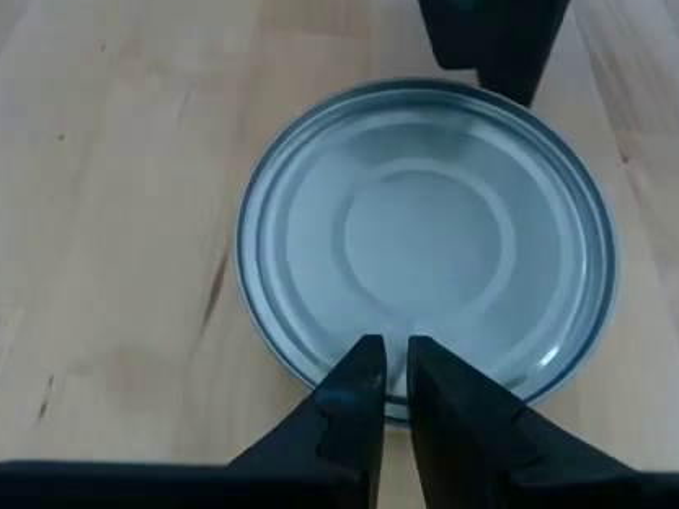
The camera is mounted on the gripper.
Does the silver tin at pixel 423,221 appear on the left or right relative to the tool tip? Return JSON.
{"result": "right"}
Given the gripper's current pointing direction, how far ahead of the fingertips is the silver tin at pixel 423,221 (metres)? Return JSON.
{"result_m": 0.028}
